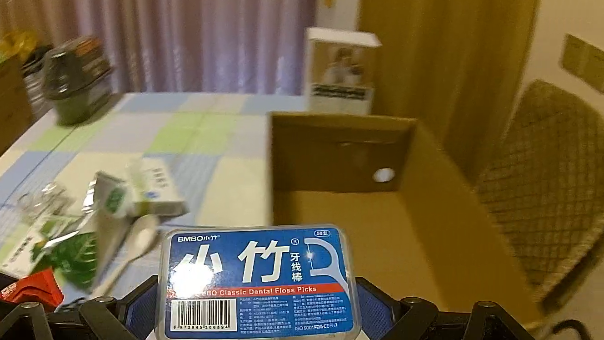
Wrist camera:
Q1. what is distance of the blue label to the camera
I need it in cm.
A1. roughly 12.0 cm

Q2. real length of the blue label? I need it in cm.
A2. roughly 6.5 cm

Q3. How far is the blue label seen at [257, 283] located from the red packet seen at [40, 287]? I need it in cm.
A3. roughly 16.0 cm

